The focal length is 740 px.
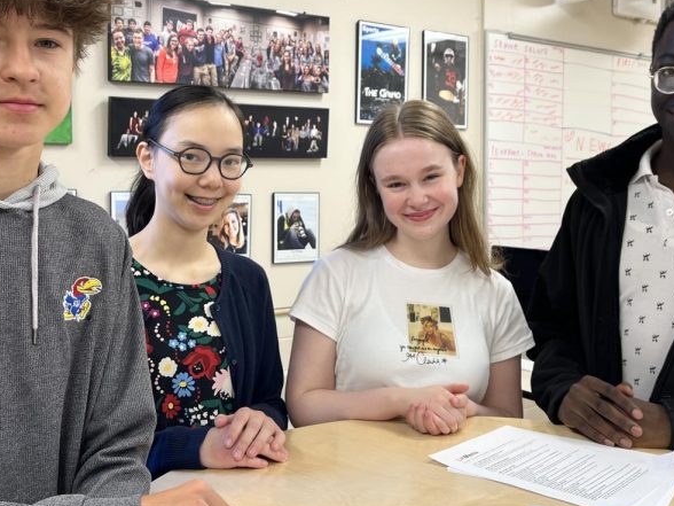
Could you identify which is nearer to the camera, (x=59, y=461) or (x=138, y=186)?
(x=59, y=461)

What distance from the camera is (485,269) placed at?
177cm

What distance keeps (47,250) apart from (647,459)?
1011 mm

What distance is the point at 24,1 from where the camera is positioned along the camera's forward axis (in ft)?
2.82

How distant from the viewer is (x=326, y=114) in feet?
10.6

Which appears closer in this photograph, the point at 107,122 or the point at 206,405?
the point at 206,405

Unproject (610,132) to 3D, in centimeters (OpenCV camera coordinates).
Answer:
(165, -73, 446)

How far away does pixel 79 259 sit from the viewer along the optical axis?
3.16 feet

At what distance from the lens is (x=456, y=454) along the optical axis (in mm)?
1304

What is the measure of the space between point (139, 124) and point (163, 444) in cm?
172

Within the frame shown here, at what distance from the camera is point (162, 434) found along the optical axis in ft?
4.33

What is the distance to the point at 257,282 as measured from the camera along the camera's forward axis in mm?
1585

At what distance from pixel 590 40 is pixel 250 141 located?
7.85 feet

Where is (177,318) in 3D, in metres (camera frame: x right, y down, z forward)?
(-0.31, 0.13, 1.45)

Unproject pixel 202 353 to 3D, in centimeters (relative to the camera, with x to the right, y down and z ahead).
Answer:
(-26, 19, 146)

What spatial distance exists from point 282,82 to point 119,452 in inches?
92.2

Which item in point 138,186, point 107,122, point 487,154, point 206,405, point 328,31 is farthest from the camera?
point 487,154

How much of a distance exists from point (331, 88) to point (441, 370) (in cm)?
194

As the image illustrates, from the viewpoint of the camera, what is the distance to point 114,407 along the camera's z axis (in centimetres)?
98

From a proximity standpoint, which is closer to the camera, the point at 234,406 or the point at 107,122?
the point at 234,406

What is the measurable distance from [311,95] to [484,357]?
6.01ft

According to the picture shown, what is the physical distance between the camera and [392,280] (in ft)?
5.65

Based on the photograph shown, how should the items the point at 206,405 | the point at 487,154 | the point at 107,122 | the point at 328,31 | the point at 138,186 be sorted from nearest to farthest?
the point at 206,405, the point at 138,186, the point at 107,122, the point at 328,31, the point at 487,154
